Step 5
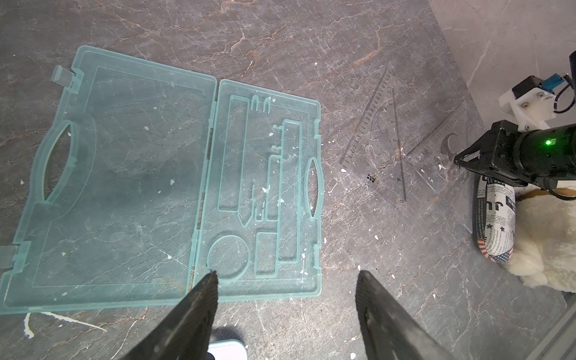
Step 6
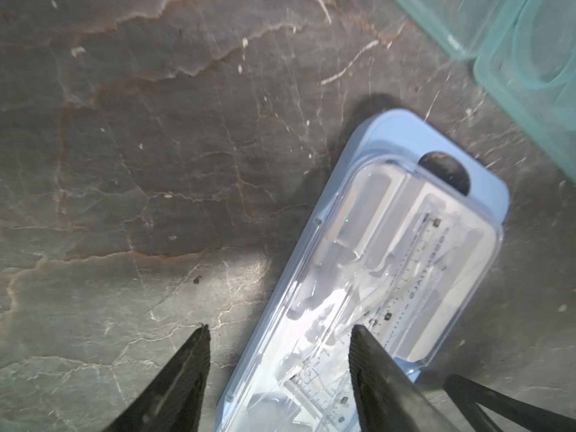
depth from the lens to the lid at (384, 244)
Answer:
about 0.120 m
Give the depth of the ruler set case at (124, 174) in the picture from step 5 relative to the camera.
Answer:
about 0.227 m
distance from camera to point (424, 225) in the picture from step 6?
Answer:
about 0.122 m
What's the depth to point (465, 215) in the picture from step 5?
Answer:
about 0.364 m
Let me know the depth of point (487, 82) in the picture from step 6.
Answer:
about 0.133 m
